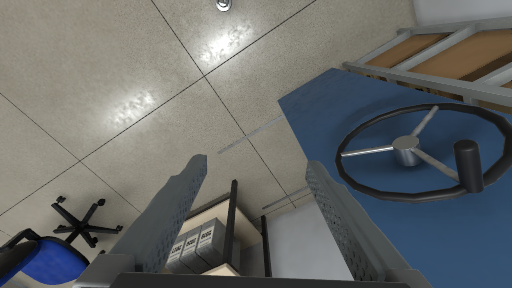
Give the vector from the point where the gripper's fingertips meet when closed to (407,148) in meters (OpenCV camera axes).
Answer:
(0.324, -0.009, 0.269)

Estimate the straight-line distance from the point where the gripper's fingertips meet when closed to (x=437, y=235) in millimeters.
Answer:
365

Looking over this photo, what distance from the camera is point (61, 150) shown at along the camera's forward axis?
5.186ft

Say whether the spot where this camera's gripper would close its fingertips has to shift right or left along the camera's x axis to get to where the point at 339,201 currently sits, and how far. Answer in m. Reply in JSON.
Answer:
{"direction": "right", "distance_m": 0.045}

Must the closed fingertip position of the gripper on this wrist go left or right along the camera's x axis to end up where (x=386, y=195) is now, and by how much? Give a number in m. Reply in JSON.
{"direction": "right", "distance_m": 0.242}

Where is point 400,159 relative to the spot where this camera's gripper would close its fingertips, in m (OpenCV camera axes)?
(0.328, 0.017, 0.295)

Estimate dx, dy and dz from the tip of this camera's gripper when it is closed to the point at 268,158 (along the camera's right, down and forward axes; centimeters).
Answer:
(10.2, 10.1, 150.5)

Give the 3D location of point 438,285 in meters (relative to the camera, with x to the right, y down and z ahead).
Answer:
(0.258, 0.200, 0.288)

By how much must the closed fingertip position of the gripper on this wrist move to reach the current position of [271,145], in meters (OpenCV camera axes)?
(0.123, -0.007, 1.454)

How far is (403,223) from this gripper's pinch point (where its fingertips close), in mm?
365

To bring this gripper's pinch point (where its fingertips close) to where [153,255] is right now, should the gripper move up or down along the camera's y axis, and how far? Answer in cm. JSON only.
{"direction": "down", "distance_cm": 2.3}

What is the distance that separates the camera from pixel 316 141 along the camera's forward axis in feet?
2.452

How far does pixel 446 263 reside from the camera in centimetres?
30.2

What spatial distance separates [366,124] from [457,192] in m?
0.295

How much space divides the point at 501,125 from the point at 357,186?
0.874ft

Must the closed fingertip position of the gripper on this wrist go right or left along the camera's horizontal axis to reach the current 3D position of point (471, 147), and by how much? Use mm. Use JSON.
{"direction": "right", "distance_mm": 293}

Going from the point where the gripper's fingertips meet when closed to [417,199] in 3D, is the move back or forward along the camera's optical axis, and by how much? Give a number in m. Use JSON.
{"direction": "forward", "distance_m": 0.179}

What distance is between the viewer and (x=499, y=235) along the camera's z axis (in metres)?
0.295

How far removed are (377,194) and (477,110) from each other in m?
0.279

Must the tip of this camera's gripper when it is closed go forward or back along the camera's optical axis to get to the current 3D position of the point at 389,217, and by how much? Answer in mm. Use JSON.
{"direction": "forward", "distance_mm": 230}
